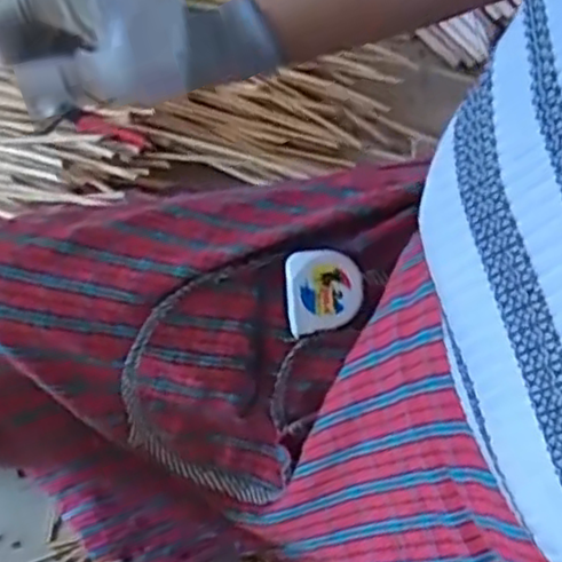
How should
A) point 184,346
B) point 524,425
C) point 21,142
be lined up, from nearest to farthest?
point 524,425 < point 184,346 < point 21,142

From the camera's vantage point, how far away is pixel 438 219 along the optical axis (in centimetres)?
33.4

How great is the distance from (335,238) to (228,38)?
0.492ft

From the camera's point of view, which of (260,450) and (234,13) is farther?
(260,450)

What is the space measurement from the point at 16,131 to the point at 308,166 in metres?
0.36

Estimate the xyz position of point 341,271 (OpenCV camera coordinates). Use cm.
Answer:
(4.0, -0.6, 51.1)

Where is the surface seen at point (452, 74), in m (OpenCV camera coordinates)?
(0.217, -0.261, 0.966)

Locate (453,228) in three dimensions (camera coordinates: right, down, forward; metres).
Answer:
(0.073, -0.022, 0.324)

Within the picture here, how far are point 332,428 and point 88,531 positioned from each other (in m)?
0.47

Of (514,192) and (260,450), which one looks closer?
(514,192)

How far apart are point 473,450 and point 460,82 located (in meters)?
0.69

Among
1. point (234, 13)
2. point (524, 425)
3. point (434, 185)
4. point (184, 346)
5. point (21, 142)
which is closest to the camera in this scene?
point (524, 425)

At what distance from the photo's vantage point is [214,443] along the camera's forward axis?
56.2 cm

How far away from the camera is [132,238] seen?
1.686ft

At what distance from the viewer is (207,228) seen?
526 mm

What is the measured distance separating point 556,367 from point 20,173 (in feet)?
2.56

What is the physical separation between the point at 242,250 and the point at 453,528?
8.44 inches

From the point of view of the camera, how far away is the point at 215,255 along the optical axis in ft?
1.67

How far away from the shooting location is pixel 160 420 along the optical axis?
550 mm

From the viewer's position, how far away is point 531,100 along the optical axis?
292mm

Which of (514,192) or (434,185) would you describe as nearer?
(514,192)

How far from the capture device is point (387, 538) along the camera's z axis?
18.26 inches

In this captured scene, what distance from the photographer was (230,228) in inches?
20.74
